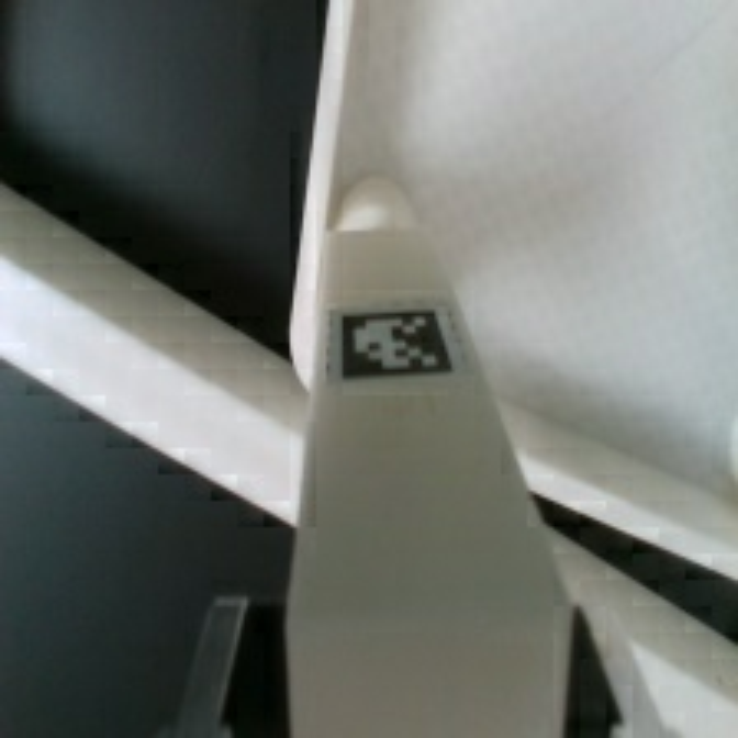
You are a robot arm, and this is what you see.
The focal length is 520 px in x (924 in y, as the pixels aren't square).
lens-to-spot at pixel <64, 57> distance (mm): 181
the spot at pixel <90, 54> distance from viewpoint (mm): 181
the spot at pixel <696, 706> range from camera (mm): 206
